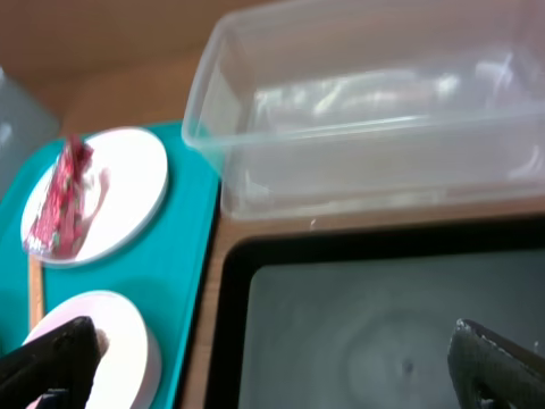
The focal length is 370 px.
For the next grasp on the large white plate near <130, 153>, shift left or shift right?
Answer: left
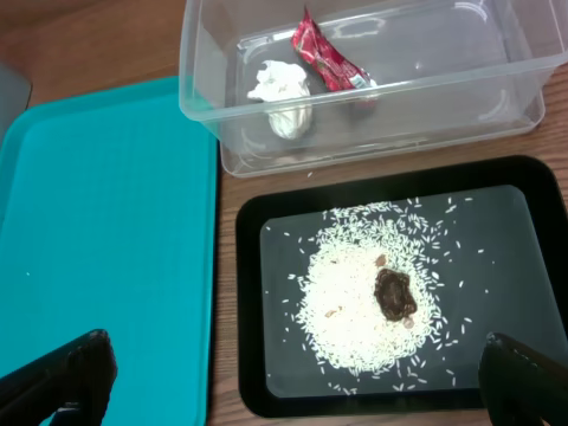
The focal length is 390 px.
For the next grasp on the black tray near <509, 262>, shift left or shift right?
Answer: right
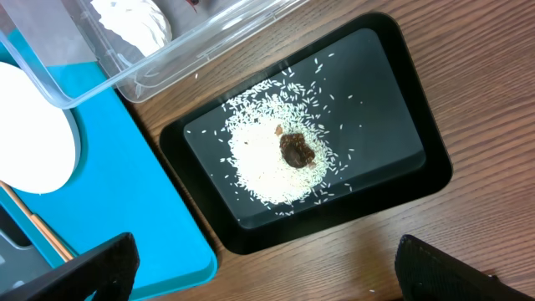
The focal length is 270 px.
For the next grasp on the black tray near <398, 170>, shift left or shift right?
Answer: right
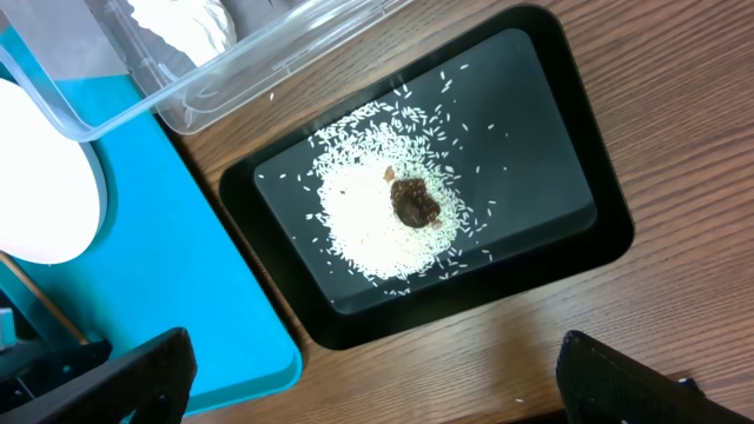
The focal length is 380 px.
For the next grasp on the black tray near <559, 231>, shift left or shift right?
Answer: right
